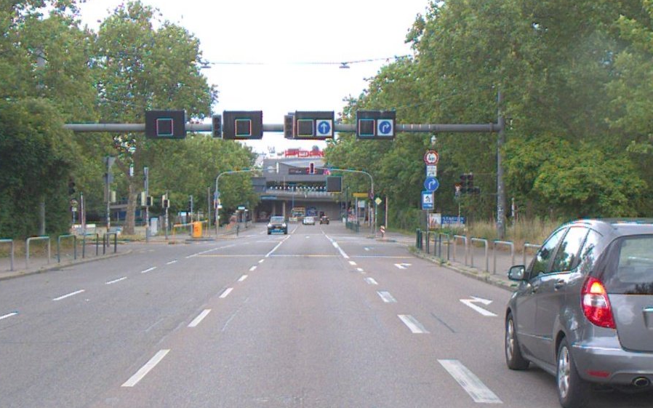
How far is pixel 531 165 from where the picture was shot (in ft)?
148

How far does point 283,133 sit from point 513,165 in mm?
12841

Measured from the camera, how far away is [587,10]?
152ft

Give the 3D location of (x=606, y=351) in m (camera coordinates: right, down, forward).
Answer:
(2.14, 1.07, 8.93)

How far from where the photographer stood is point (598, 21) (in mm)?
45552

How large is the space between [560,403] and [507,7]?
35746mm

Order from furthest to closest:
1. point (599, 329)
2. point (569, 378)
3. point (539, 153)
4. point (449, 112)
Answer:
point (449, 112), point (539, 153), point (569, 378), point (599, 329)

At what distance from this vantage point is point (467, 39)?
150 ft

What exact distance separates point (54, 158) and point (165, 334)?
35.9 m

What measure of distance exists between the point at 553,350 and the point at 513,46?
35809mm

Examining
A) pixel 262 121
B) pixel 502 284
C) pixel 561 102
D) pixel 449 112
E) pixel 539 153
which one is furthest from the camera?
pixel 449 112

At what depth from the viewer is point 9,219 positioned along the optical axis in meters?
49.5

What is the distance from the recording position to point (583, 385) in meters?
9.36

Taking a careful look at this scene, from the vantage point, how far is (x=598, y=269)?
9160 mm

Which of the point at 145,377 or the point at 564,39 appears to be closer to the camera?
the point at 145,377

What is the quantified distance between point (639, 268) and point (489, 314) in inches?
388

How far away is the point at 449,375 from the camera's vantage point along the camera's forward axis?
11670mm

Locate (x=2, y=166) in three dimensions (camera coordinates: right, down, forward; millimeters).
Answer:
(-12428, -1391, 45098)

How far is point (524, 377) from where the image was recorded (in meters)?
11.5

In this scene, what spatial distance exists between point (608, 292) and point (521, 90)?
36.6 metres

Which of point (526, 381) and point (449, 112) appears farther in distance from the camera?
point (449, 112)

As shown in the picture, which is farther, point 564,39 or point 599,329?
point 564,39

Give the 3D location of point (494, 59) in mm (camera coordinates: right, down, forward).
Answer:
(6746, -5528, 47267)
